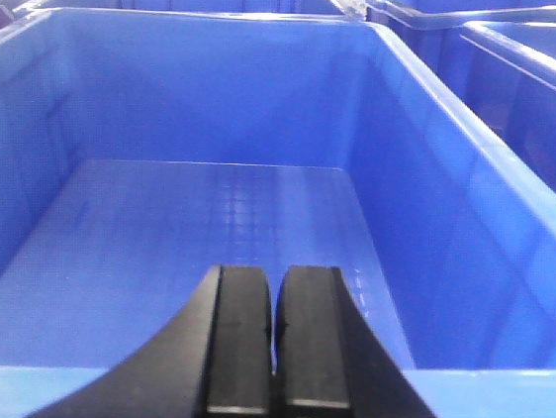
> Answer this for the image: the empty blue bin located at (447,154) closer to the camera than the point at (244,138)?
yes
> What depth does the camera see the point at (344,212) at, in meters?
0.468
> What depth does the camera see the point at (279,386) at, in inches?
3.2
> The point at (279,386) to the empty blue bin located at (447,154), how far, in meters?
0.234
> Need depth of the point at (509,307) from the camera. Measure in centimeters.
22.0
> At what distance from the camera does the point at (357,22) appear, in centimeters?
46.4
